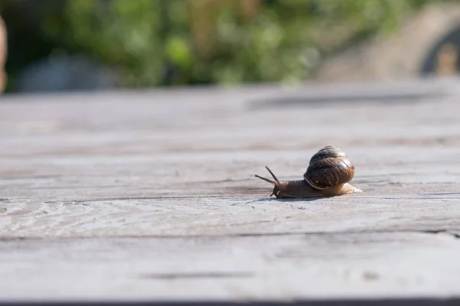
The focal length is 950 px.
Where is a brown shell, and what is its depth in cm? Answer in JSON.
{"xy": [329, 168], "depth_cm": 36.9}
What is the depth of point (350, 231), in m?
0.306
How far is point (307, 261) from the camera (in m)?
0.283
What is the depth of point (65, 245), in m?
0.303
